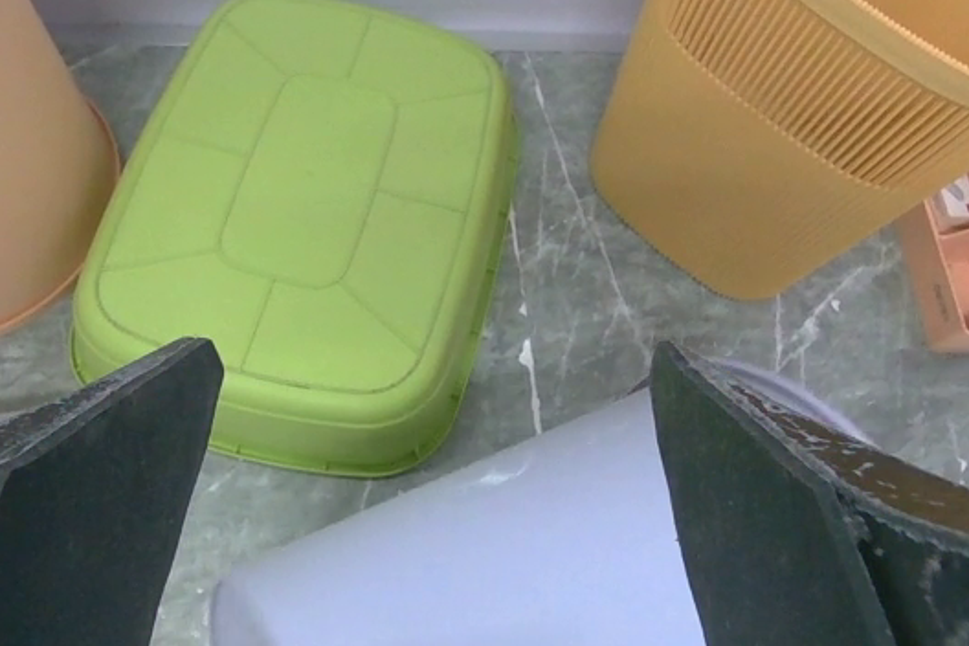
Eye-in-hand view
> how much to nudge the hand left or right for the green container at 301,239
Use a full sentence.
The lateral move that lines the hand up with the green container at 301,239 is 4.0 in to the left.
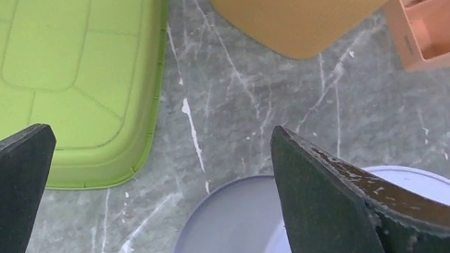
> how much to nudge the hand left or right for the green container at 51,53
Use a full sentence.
The lateral move that lines the hand up with the green container at 51,53 is 5.6 in to the left.
